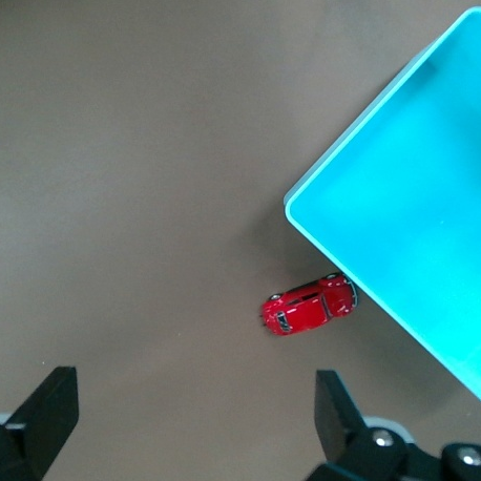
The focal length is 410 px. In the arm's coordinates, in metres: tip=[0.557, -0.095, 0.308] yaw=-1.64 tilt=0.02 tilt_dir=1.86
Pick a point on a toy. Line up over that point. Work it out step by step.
Toy: pixel (298, 310)
Spot straight below the gripper: (219, 249)
Offset right in the image ≈ 0.087 m
Offset up in the image ≈ -0.064 m
Image right, in the arm's axes = (cos(yaw), sin(yaw)) = (cos(-1.64), sin(-1.64)) = (-0.069, -0.998)
Image up, in the arm's axes = (-sin(yaw), cos(yaw)) = (0.998, -0.069)
Move = offset right * image right + offset up * image up = 0.087 * (-0.069, -0.998) + (-0.064) * (0.998, -0.069) = (-0.070, -0.082) m
Goal = tip + move = (0.557, -0.095) + (-0.070, -0.082) = (0.487, -0.177) m
Length of the move = sqrt((-0.070)^2 + (-0.082)^2) = 0.108 m
Lined up to begin with (within 0.02 m)? 0.108 >= 0.02, so no
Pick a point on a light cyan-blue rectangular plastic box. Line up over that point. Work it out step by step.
Light cyan-blue rectangular plastic box: pixel (431, 202)
Spot straight below the gripper: (219, 249)
Offset right in the image ≈ 0.241 m
Offset up in the image ≈ 0.053 m
Image right, in the arm's axes = (cos(yaw), sin(yaw)) = (cos(-1.64), sin(-1.64)) = (-0.069, -0.998)
Image up, in the arm's axes = (-sin(yaw), cos(yaw)) = (0.998, -0.069)
Move = offset right * image right + offset up * image up = 0.241 * (-0.069, -0.998) + 0.053 * (0.998, -0.069) = (0.036, -0.244) m
Goal = tip + move = (0.557, -0.095) + (0.036, -0.244) = (0.593, -0.339) m
Length of the move = sqrt(0.036^2 + (-0.244)^2) = 0.247 m
Lined up to begin with (within 0.02 m)? 0.247 >= 0.02, so no
